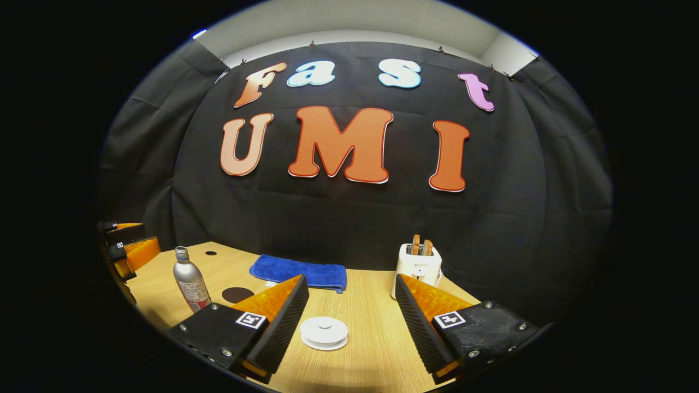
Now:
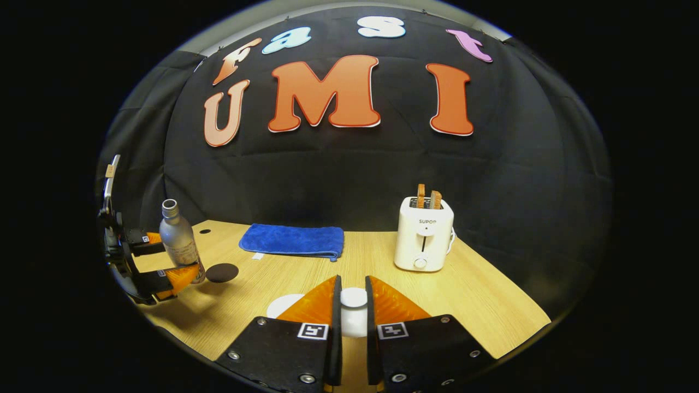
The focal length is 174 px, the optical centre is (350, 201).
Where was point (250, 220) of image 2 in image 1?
[258, 250]
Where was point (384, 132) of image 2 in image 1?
[390, 187]
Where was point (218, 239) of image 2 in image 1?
[226, 263]
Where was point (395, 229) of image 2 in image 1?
[393, 269]
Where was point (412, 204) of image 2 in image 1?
[408, 251]
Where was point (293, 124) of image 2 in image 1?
[312, 172]
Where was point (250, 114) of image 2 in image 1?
[270, 151]
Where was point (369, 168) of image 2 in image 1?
[374, 217]
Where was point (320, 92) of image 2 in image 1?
[340, 144]
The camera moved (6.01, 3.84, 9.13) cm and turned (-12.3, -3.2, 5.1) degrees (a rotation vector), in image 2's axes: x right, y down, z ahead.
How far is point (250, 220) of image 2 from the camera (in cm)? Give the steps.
Same point in image 1: (258, 250)
Lens distortion: too large to triangulate
Depth by eye ≈ 63.4 cm
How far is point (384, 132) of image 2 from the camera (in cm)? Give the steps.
Same point in image 1: (390, 187)
Lens distortion: too large to triangulate
Depth by eye ≈ 47.6 cm
